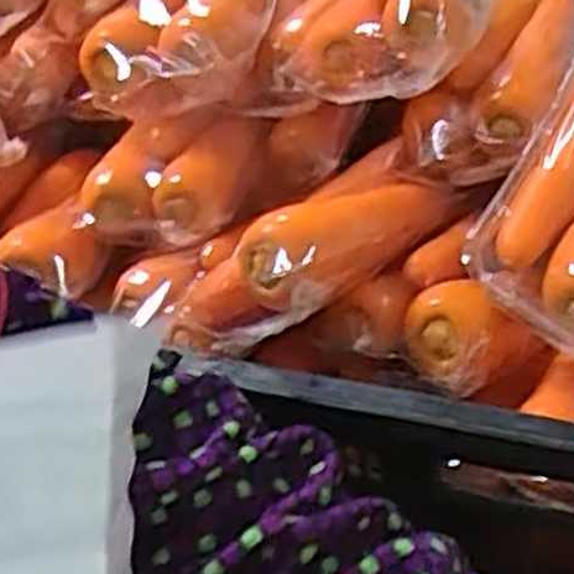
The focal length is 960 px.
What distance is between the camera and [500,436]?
380mm

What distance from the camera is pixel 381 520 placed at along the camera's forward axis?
33.6cm

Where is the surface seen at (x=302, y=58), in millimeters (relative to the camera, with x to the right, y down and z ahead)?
(9, -122, 509)

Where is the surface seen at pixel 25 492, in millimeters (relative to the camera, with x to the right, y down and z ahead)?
(-34, 27, 133)

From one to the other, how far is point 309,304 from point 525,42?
0.240 meters

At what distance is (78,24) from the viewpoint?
23.36 inches

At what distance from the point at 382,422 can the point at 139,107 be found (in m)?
0.248

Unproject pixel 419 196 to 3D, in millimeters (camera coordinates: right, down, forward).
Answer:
(74, -50, 525)

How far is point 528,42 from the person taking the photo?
1.824 ft

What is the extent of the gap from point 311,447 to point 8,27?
1.359 feet

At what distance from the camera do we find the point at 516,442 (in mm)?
379

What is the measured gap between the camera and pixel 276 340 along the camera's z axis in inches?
18.79

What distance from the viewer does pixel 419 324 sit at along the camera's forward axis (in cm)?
46.2

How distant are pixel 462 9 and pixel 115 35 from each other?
0.194 m

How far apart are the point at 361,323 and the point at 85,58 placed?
0.713 ft

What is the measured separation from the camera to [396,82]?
0.499 meters

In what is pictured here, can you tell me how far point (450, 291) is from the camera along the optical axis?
46.6 cm

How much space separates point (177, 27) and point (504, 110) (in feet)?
0.607
